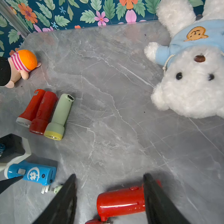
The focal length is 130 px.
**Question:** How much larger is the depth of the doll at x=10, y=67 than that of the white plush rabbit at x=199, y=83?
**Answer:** Along the optical axis, the doll at x=10, y=67 is offset behind the white plush rabbit at x=199, y=83 by 0.231m.

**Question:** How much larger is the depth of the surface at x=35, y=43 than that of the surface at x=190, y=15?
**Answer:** Along the optical axis, the surface at x=35, y=43 is offset behind the surface at x=190, y=15 by 0.301m.

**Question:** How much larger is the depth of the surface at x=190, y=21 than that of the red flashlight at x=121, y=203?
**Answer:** Along the optical axis, the surface at x=190, y=21 is offset behind the red flashlight at x=121, y=203 by 0.070m.

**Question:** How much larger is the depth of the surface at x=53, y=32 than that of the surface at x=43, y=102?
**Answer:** Along the optical axis, the surface at x=53, y=32 is offset behind the surface at x=43, y=102 by 0.223m.

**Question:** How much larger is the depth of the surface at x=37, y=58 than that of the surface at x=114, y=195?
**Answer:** Along the optical axis, the surface at x=37, y=58 is offset behind the surface at x=114, y=195 by 0.301m.

